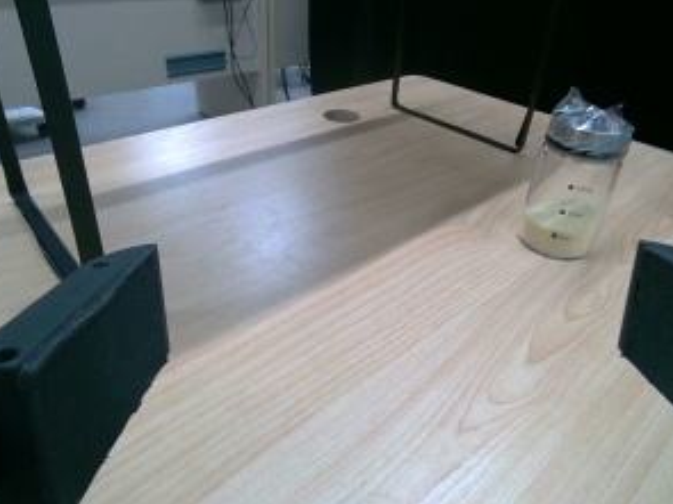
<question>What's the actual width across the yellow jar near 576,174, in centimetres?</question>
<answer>7.2cm</answer>
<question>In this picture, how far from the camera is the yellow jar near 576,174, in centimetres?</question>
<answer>43.1cm</answer>
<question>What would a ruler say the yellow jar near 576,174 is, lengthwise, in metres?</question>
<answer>0.137m</answer>
